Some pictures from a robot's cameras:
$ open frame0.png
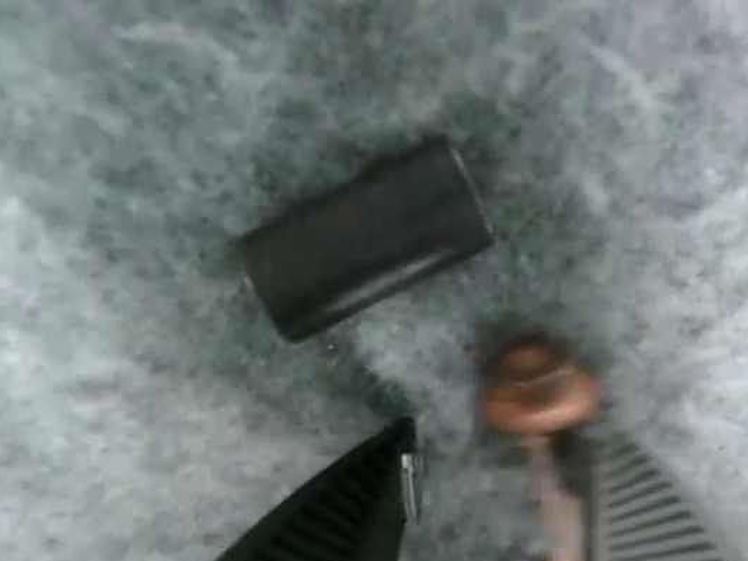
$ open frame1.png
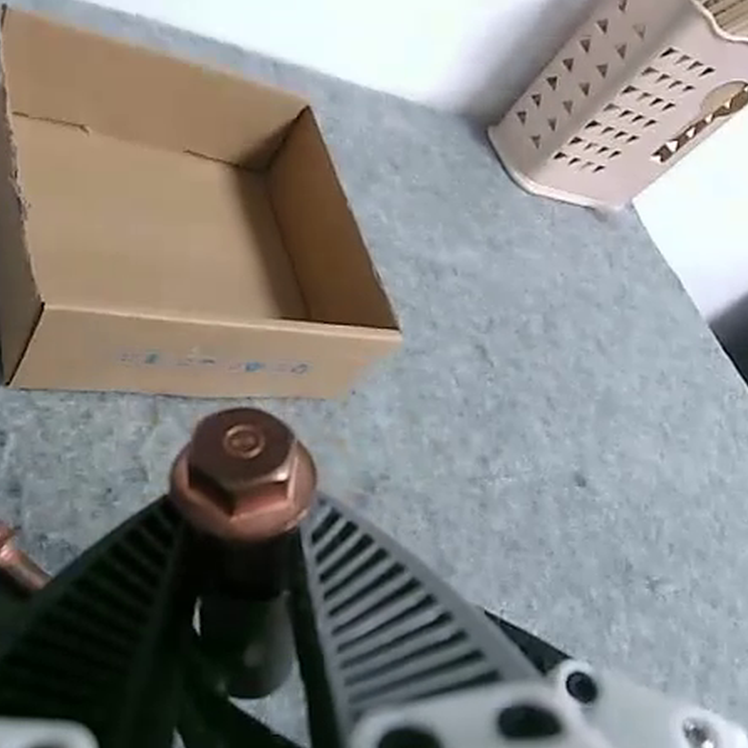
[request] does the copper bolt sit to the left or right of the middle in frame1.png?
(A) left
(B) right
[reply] A
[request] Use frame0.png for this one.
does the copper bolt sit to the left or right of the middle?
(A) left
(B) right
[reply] B
